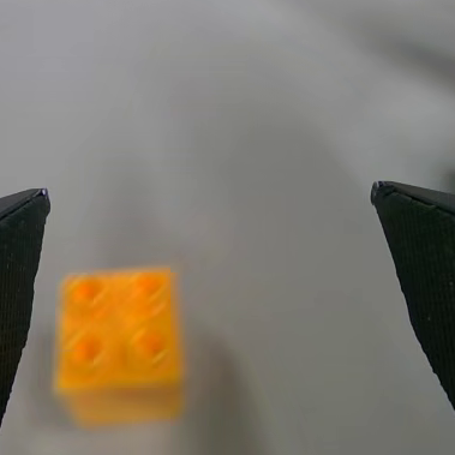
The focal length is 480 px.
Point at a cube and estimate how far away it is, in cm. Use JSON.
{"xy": [118, 373], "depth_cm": 11.9}
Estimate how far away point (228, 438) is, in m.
0.136
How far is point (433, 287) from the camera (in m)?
0.079
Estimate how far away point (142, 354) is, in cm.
12.2
